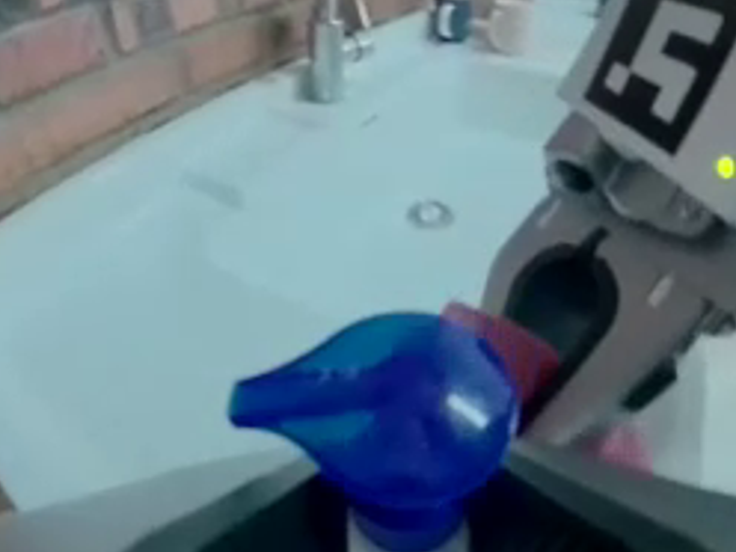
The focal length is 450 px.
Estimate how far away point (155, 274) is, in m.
0.316
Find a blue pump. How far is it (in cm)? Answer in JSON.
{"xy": [402, 411], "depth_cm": 7.4}
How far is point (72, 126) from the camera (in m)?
0.340
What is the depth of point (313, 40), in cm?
51.9
